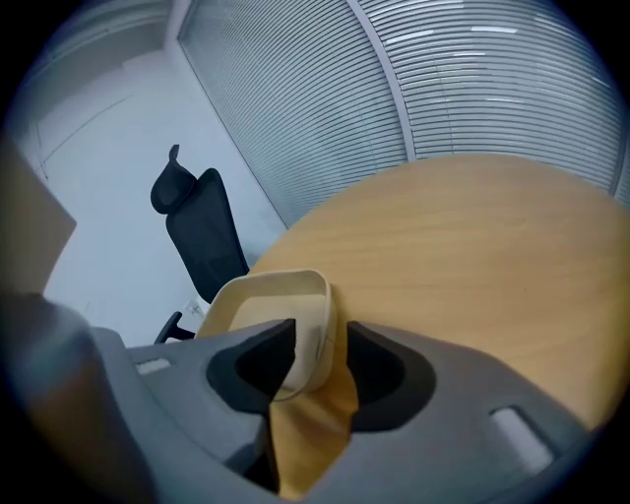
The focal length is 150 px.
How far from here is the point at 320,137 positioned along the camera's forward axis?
2.242ft

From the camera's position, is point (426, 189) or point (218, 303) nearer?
point (218, 303)

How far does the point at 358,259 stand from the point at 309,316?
114 millimetres

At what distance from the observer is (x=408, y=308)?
139 mm

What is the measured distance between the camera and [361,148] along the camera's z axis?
623 millimetres

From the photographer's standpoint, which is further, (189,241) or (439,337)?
(189,241)

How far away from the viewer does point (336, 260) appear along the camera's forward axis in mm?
237

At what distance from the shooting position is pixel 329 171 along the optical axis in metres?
0.817

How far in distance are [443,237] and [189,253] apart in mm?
904

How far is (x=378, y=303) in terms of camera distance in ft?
0.516

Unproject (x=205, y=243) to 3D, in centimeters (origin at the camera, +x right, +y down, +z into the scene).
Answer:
(-45.6, -2.2, 52.8)

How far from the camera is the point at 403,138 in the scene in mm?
493

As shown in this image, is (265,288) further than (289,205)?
No

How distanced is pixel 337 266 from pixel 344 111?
72.3 centimetres

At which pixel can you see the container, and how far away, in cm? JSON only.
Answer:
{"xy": [266, 300], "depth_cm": 18.3}

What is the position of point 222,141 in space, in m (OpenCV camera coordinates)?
(-0.782, -0.899, 0.963)

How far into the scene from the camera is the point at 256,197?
125.7 cm

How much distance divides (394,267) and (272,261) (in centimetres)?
24.4
